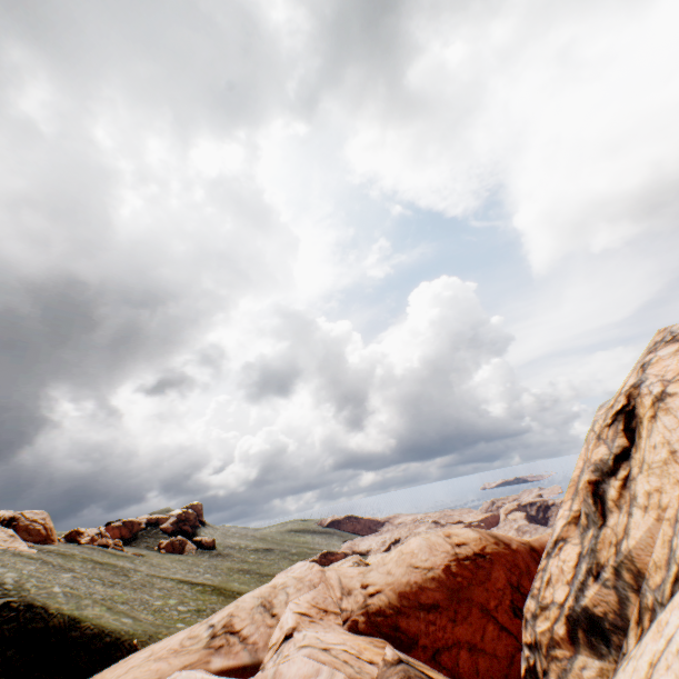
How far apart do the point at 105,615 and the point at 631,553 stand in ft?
119

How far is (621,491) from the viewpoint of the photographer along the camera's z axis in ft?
33.9

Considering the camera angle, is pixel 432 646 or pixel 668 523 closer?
pixel 668 523

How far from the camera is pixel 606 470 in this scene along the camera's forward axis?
1099 cm

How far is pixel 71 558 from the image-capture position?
55193mm

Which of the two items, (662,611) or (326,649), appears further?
(326,649)

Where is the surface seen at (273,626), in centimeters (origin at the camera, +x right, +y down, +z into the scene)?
(-308, 1336, 1657)

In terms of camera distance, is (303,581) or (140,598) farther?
(140,598)

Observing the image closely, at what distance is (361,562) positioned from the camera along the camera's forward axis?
70.6 meters

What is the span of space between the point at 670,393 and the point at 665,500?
2674 millimetres

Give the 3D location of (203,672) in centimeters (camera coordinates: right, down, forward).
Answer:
(-478, 1171, 1245)

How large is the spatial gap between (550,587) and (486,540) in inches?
290

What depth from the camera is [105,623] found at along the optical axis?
26089 millimetres

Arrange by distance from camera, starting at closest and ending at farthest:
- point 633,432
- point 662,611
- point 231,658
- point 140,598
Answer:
point 662,611
point 633,432
point 231,658
point 140,598

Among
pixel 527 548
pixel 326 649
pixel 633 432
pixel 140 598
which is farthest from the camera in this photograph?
pixel 140 598

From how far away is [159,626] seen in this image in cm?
2921

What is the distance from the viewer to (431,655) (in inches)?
597

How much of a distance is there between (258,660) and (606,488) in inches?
595

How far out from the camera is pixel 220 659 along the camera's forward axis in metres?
14.9

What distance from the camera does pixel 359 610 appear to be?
16.6 metres

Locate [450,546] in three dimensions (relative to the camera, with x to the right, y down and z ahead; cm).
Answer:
(574, 1074, 1863)

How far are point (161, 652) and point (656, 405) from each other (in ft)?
71.4

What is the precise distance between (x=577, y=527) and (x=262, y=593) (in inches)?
610
